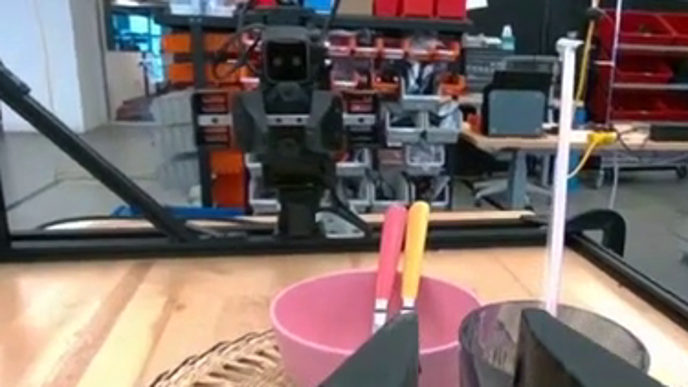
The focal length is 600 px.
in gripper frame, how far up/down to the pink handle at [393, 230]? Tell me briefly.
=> Move the gripper 4.6 inches down.
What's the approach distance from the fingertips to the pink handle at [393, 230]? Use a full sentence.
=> The approach depth from the fingertips to the pink handle at [393, 230] is about 14.5 inches.
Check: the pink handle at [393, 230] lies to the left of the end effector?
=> yes
